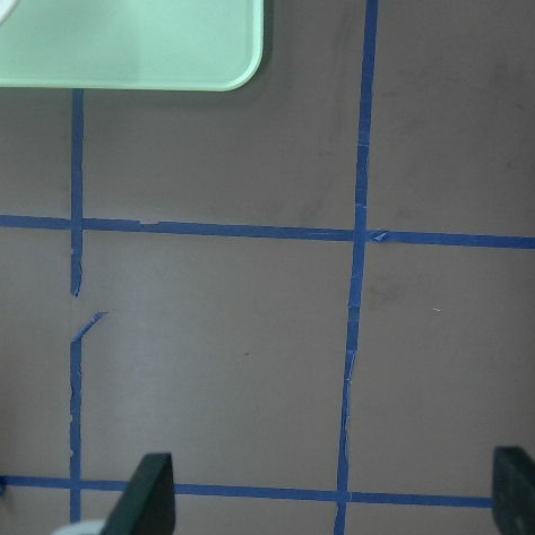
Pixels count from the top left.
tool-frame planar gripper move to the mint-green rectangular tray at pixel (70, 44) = Left: 0.197 metres and up: 0.217 metres
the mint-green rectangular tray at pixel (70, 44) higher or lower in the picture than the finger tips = Higher
